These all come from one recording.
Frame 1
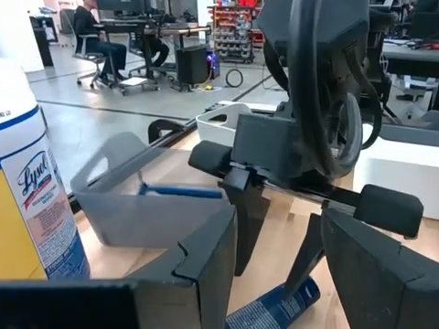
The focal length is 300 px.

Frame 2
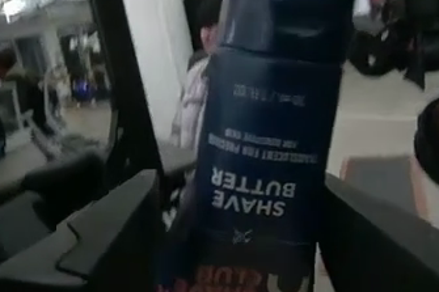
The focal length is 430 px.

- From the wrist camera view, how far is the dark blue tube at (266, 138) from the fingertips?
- 0.024 m
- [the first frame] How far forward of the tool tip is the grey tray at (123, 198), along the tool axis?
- 0.187 m
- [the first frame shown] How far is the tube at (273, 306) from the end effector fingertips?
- 0.175 m
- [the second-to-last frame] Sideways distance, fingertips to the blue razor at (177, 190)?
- left: 0.098 m
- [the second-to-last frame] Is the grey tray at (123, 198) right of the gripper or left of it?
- left
